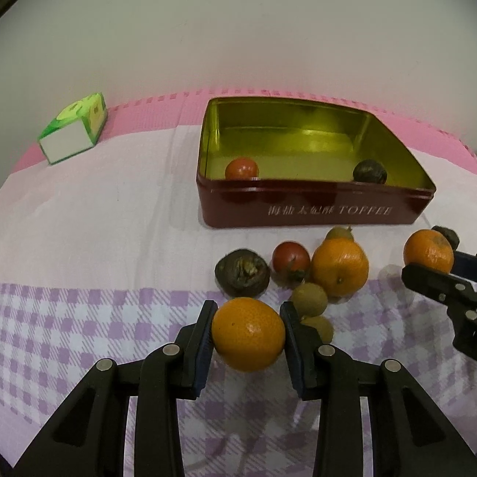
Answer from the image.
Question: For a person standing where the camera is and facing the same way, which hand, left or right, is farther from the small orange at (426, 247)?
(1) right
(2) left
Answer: (2) left

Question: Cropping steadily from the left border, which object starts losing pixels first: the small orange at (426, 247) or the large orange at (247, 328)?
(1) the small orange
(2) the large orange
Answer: (2) the large orange

